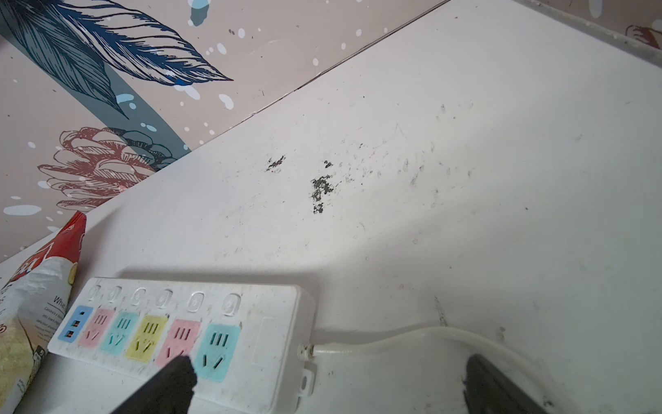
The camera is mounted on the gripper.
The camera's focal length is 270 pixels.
Prompt: From this vantage point, how far off is the spot at pixel (x=460, y=397)?
Response: Approx. 15.4 centimetres

Prompt: From this vantage point, how far off is the spot at pixel (x=549, y=232)?
Response: Approx. 18.1 centimetres

Prompt: From this vantage point, how far off is the spot at pixel (x=74, y=290)?
Response: Approx. 38.8 centimetres

Prompt: From this vantage point, how far off is the spot at pixel (x=407, y=21)?
Response: Approx. 43.9 centimetres

Prompt: From this vantage point, how far off is the spot at pixel (x=462, y=32)?
Response: Approx. 33.8 centimetres

Prompt: From this vantage point, how far off is the spot at pixel (x=144, y=349)?
Response: Approx. 22.9 centimetres

